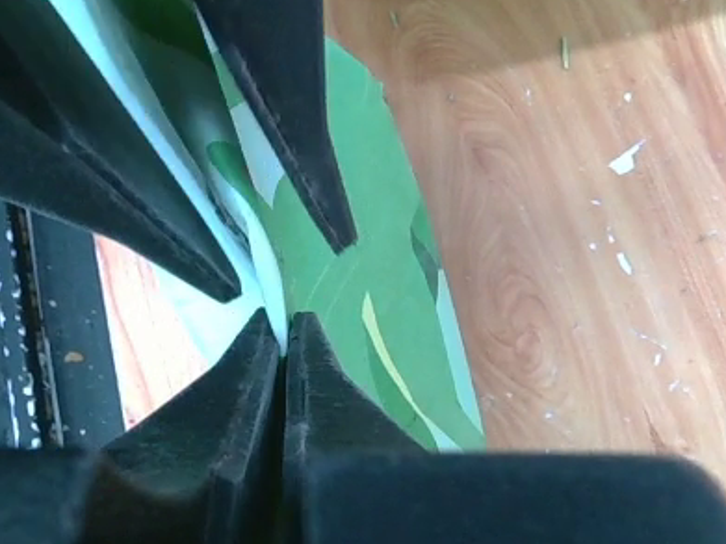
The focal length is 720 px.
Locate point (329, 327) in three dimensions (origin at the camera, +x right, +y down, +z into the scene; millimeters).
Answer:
(-8, 12, 163)

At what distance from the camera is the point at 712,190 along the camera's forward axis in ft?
0.95

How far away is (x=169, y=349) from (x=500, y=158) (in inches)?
6.26

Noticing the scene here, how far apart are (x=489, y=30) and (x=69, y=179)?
0.828 ft

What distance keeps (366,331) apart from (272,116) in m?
0.08

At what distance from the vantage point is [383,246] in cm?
19.1

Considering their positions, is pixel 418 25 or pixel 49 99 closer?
pixel 49 99

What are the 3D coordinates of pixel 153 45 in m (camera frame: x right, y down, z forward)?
(-0.038, -0.041, 0.127)

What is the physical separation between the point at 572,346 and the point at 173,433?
0.740ft

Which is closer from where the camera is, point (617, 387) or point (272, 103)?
point (272, 103)

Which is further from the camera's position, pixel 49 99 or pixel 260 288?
pixel 260 288

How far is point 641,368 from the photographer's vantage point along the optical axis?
280 millimetres

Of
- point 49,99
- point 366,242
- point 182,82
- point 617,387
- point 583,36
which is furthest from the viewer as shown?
point 583,36

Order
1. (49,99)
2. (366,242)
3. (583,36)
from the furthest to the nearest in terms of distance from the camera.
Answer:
(583,36)
(366,242)
(49,99)

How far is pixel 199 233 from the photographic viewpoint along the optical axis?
0.428 feet

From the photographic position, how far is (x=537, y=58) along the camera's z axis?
30.9 centimetres

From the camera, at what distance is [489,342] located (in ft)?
0.94

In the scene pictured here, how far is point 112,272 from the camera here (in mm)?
310

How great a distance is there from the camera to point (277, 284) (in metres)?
0.14

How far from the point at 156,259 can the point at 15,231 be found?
0.23m

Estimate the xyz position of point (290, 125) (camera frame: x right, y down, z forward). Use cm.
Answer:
(-1.2, -2.4, 11.5)

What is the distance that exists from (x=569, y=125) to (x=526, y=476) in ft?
0.94

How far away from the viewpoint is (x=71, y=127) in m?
0.10
